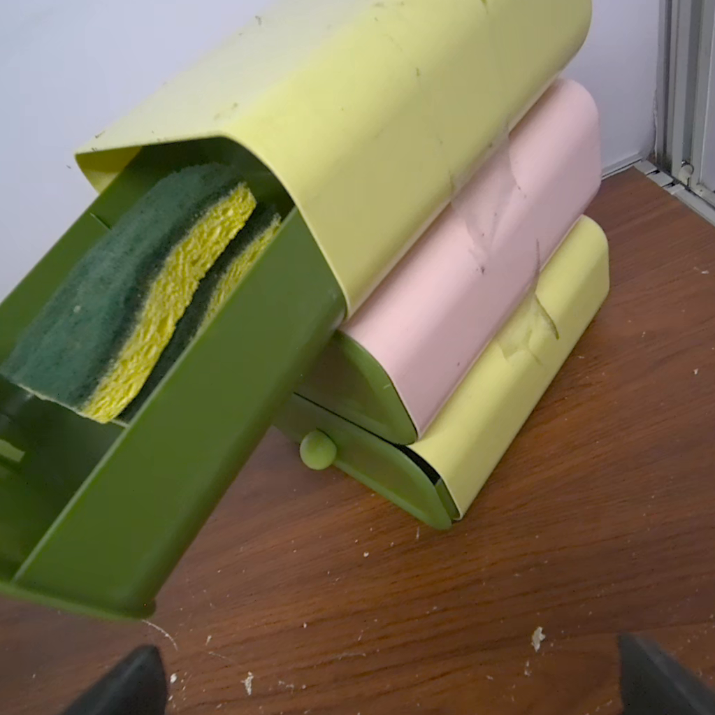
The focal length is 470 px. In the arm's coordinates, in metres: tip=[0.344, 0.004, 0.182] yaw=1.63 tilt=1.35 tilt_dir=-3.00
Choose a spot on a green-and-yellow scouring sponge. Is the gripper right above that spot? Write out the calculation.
Green-and-yellow scouring sponge: at (119, 301)
Going straight down, the gripper lands: below the image
Gap right in the image ≈ -0.090 m
Gap up in the image ≈ 0.125 m
Image right, in the arm's axes = (cos(yaw), sin(yaw)) = (cos(1.63), sin(1.63)) = (-0.059, 0.998)
Image up, in the arm's axes = (-sin(yaw), cos(yaw)) = (-0.998, -0.059)
Move = gap right × image right + gap up × image up = -0.090 × (-0.059, 0.998) + 0.125 × (-0.998, -0.059) = (-0.119, -0.097) m
Target = tip + move = (0.344, 0.004) + (-0.119, -0.097) = (0.225, -0.093) m
Length of the move = √((-0.119)² + (-0.097)²) = 0.154 m
Lined up (within 0.02 m)? 0.154 ≥ 0.02, so no
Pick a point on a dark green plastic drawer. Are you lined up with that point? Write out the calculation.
Dark green plastic drawer: at (149, 490)
Going straight down, the gripper lands: below the image
Gap right in the image ≈ -0.071 m
Gap up in the image ≈ 0.056 m
Image right, in the arm's axes = (cos(yaw), sin(yaw)) = (cos(1.63), sin(1.63)) = (-0.059, 0.998)
Image up, in the arm's axes = (-sin(yaw), cos(yaw)) = (-0.998, -0.059)
Move = gap right × image right + gap up × image up = -0.071 × (-0.059, 0.998) + 0.056 × (-0.998, -0.059) = (-0.052, -0.074) m
Target = tip + move = (0.344, 0.004) + (-0.052, -0.074) = (0.292, -0.070) m
Length of the move = √((-0.052)² + (-0.074)²) = 0.090 m
Lined up (within 0.02 m)? 0.090 ≥ 0.02, so no
